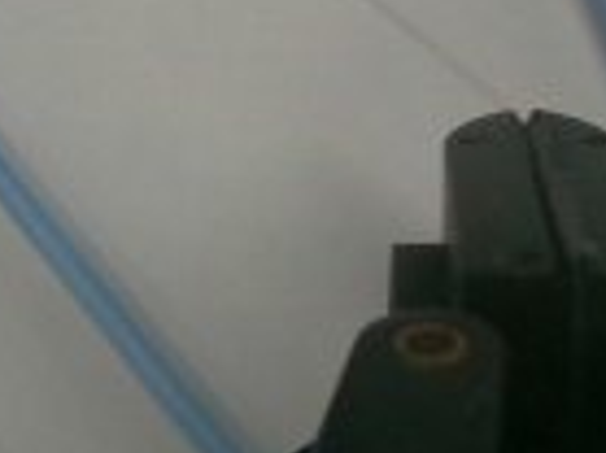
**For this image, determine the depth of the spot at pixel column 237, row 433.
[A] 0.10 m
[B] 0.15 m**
B

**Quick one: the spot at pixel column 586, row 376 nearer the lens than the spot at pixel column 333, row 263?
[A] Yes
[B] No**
A

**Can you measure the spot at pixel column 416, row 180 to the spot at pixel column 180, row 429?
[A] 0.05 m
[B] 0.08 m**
A

